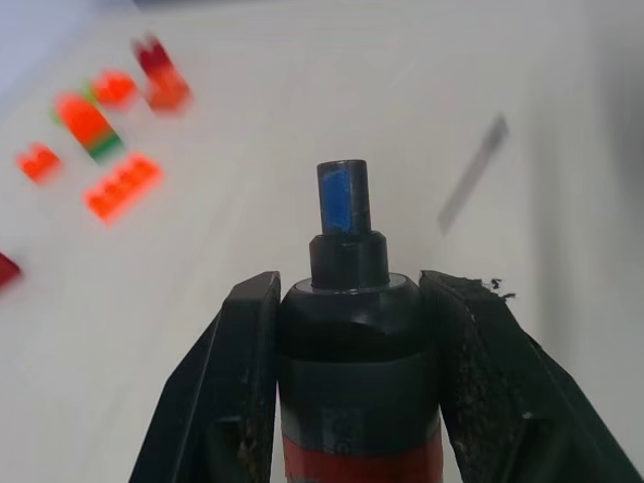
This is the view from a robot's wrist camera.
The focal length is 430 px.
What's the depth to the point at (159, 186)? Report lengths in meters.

0.340 m

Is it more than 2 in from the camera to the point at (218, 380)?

Yep

